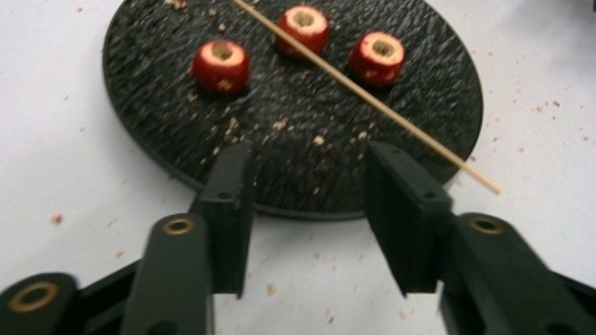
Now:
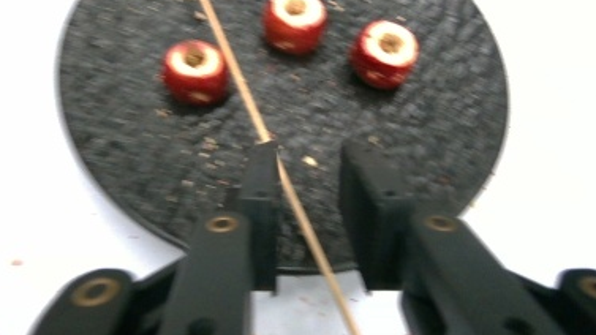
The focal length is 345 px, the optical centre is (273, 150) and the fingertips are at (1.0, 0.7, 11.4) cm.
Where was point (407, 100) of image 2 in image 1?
[398, 96]
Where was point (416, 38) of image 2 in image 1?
[403, 48]
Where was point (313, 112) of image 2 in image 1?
[320, 104]
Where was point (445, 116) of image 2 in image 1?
[430, 108]
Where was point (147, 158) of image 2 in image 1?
[180, 131]
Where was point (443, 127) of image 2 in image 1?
[430, 116]
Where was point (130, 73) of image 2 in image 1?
[164, 67]
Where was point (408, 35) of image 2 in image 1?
[397, 43]
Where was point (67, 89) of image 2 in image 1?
[111, 74]
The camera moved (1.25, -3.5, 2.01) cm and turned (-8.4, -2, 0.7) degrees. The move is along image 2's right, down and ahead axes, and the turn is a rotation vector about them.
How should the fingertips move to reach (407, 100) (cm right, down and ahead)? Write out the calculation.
In image 1: (398, 96)
Lens distortion: small
Without the rotation = (398, 96) rotated by (8.4, 2, -0.7) degrees = (416, 40)
Disparity in y = 40 - 100 = -60 px
Pixels from centre = 40 - 150 = -110 px
Depth = (focal length · move down - pixels from centre · move ahead) / disparity = (345 · (-3.5) - (-110) · 2.01) / (-60) = (-1207.5 - (-221.1)) / (-60) = -986.4 / (-60) = 16.4 cm
Right of the camera = (x - centre x) · depth / focal length = (407 - 273) · 16.4 / 345 = 6.4 cm
Down from the camera = (y - centre y) · depth / focal length = (100 - 150) · 16.4 / 345 = -2.4 cm
Offset = (right, down, depth) - fingertips = (6.4, -2.4, 16.4) - (1.0, 0.7, 11.4) = (5.4, -3.1, 5.0) cm
Between the fingers? no
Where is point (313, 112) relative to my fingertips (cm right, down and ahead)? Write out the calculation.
In image 1: (320, 104)
Lens distortion: small
Without the rotation = (320, 104) rotated by (8.4, 2, -0.7) degrees = (333, 50)
Disparity in y = 50 - 112 = -62 px
Pixels from centre = 50 - 150 = -100 px
Depth = (focal length · move down - pixels from centre · move ahead) / disparity = (345 · (-3.5) - (-100) · 2.01) / (-62) = (-1207.5 - (-201)) / (-62) = -1006.5 / (-62) = 16.2 cm
Right of the camera = (x - centre x) · depth / focal length = (313 - 273) · 16.2 / 345 = 1.9 cm
Down from the camera = (y - centre y) · depth / focal length = (112 - 150) · 16.2 / 345 = -1.8 cm
Offset = (right, down, depth) - fingertips = (1.9, -1.8, 16.2) - (1.0, 0.7, 11.4) = (0.9, -2.5, 4.8) cm
Between the fingers? no
